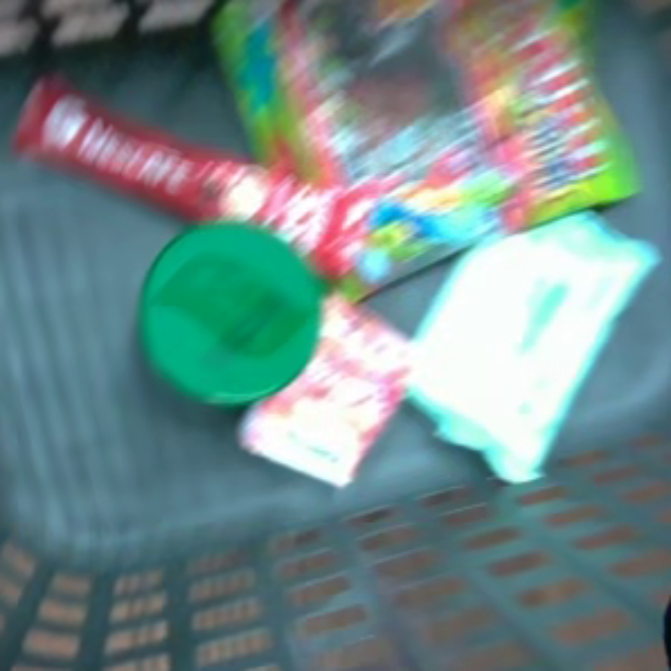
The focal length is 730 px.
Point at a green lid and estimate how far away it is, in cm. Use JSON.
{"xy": [233, 311], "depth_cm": 25.6}
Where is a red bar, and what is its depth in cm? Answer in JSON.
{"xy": [115, 154], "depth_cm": 31.1}
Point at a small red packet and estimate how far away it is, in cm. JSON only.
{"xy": [329, 388], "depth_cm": 31.5}
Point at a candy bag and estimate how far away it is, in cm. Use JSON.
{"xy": [476, 104], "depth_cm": 31.9}
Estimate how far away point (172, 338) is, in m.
0.251
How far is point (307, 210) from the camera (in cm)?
31.5
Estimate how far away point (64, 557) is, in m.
0.322
